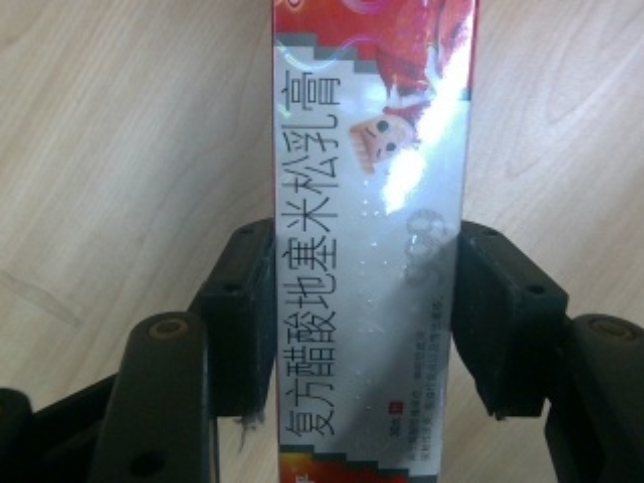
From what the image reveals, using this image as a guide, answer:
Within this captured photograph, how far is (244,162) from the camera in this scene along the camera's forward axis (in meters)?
0.202

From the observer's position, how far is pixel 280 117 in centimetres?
8.7

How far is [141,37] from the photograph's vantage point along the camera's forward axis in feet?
0.642

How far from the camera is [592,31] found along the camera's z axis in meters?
0.188

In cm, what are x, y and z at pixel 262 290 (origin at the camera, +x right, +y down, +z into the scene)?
(-1.1, 0.9, 8.2)

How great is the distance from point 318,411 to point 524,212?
0.149 meters

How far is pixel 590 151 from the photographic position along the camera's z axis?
19.5cm

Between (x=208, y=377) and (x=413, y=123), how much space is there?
61 millimetres

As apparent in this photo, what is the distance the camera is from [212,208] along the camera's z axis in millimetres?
206

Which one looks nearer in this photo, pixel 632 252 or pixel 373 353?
pixel 373 353

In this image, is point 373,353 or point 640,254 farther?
point 640,254

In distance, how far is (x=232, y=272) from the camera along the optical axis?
81 mm

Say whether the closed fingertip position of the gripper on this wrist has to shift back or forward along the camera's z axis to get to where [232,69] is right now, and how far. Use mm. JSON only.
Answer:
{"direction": "forward", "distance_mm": 83}

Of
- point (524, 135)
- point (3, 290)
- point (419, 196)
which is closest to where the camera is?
point (419, 196)

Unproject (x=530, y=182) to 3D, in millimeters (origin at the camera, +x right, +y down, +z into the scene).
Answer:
(95, -27, 198)

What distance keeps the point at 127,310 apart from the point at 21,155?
89 millimetres

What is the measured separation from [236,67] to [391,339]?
0.498ft

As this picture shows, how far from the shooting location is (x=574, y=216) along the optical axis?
7.87 inches

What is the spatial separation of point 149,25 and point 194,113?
43 mm

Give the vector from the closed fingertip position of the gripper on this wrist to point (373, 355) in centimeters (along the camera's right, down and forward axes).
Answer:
(0.1, 1.7, -1.8)

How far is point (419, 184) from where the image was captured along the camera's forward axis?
3.54 inches

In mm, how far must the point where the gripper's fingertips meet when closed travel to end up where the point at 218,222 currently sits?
112

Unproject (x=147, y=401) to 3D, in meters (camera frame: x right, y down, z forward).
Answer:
(-0.023, 0.021, 0.057)

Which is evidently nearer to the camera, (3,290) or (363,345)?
(363,345)

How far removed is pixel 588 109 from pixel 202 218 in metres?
0.182

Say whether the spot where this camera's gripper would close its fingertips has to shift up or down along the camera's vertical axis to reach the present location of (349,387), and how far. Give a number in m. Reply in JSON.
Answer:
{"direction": "down", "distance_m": 0.025}

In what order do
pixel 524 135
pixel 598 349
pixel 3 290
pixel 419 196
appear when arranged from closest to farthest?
pixel 598 349, pixel 419 196, pixel 524 135, pixel 3 290
